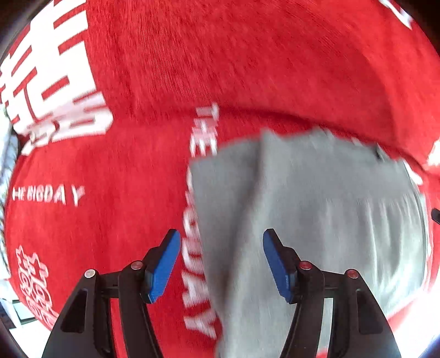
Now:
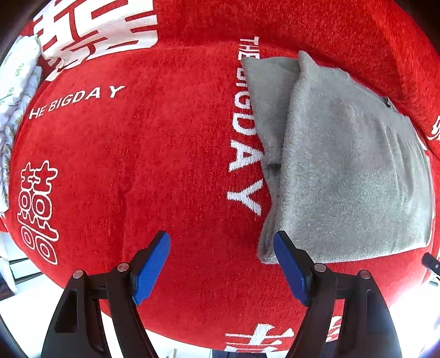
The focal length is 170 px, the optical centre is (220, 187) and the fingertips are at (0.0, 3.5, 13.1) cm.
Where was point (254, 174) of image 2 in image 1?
[206, 304]
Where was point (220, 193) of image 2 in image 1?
[179, 320]
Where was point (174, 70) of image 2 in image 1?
[128, 169]
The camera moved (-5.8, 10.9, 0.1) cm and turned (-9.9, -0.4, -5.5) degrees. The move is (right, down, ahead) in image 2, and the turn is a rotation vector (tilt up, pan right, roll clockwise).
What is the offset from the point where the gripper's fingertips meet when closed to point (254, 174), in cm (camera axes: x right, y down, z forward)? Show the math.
Match in image 1: (206, 304)
Lens distortion: too large to triangulate
Depth by eye: about 16.6 cm
Right of the camera = (x - centre x) * depth / focal length = (254 - 220) * 16.6 / 170 = 3.3 cm
Down from the camera = (y - centre y) * depth / focal length = (174 - 187) * 16.6 / 170 = -1.3 cm
From the fingertips = (right, down, depth) - fingertips = (3.3, -1.3, 16.6) - (0.0, 3.5, 13.1) = (3.3, -4.8, 3.5) cm
Is that point where the fingertips would close? no
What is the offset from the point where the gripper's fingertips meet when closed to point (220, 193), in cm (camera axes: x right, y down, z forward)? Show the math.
Match in image 1: (179, 320)
Lens distortion: too large to triangulate
Depth by eye: about 16.7 cm
Right of the camera = (x - centre x) * depth / focal length = (220 - 220) * 16.7 / 170 = 0.0 cm
Down from the camera = (y - centre y) * depth / focal length = (193 - 187) * 16.7 / 170 = 0.6 cm
From the fingertips = (right, down, depth) - fingertips = (0.0, 0.6, 16.7) - (0.0, 3.5, 13.1) = (0.0, -2.9, 3.6) cm
Is that point where the fingertips would close? no
